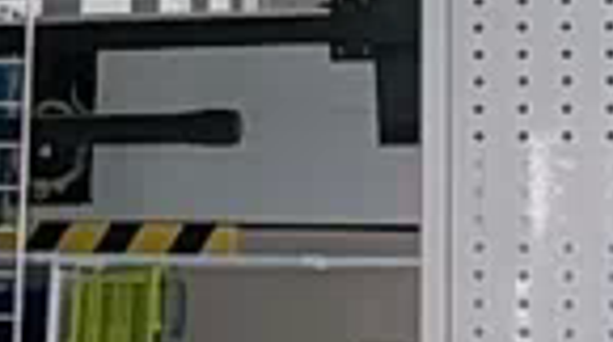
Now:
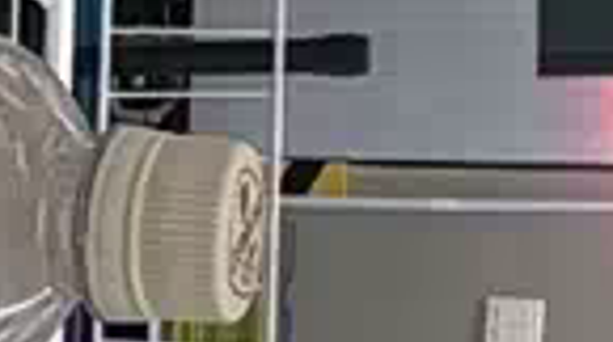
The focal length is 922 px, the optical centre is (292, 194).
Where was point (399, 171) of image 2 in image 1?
[283, 233]
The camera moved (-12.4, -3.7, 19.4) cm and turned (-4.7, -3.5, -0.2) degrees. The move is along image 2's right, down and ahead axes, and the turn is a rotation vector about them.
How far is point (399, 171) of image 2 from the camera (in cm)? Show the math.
In image 1: (283, 233)
Lens distortion: small
Corrected for the turn = (283, 233) rotated by (4.7, 3.5, 0.2) degrees = (339, 157)
Disparity in x = 339 - 399 = -60 px
Pixels from centre = 339 - 292 = 47 px
Depth = (focal length * move right - pixels from centre * move ahead) / disparity = (922 * (-12.4) - 47 * 19.4) / (-60) = (-11432.8 - 911.8) / (-60) = -12344.6 / (-60) = 205.7 cm
